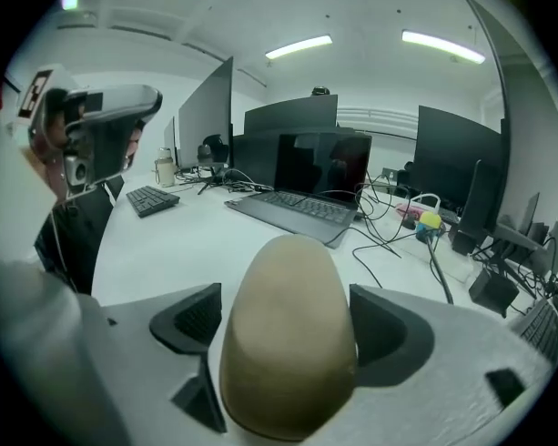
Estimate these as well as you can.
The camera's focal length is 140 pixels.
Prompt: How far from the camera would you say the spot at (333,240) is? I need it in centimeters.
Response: 23.9

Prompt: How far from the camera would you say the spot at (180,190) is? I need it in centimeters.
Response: 54.7

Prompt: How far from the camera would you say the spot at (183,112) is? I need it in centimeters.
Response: 54.7

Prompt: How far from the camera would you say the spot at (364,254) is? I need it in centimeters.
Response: 21.3

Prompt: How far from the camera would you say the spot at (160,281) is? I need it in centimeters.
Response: 14.2

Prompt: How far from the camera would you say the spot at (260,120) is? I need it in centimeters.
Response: 70.6

